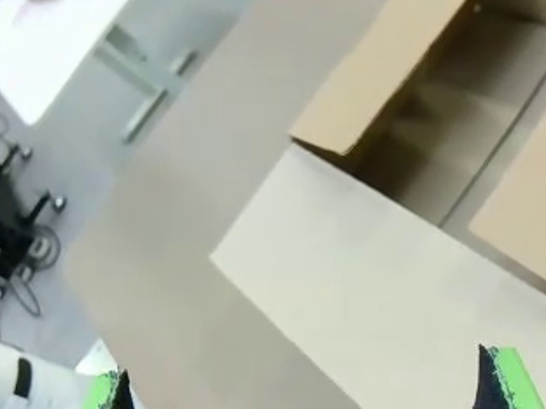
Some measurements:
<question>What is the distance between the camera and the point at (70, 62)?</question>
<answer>About 1.446 metres.</answer>
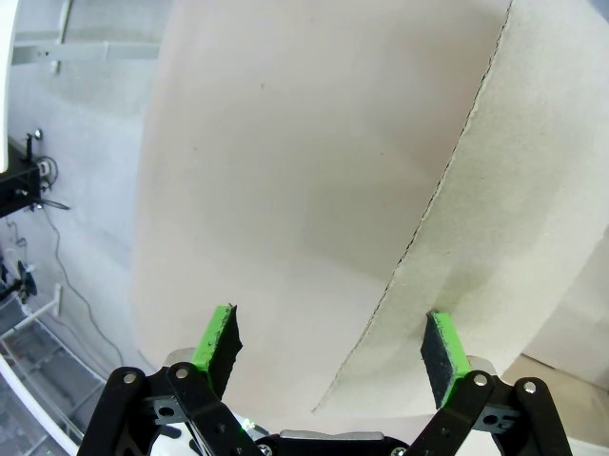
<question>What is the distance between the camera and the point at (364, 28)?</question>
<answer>About 0.236 metres.</answer>
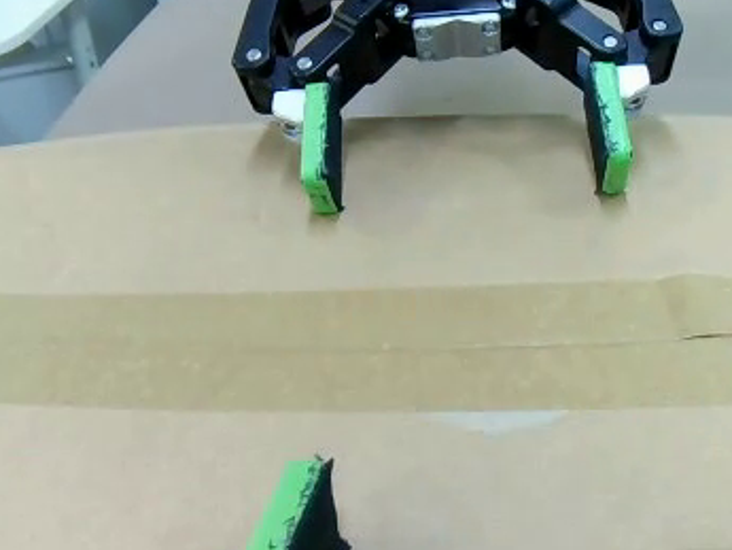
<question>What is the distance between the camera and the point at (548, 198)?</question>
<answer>About 0.238 metres.</answer>
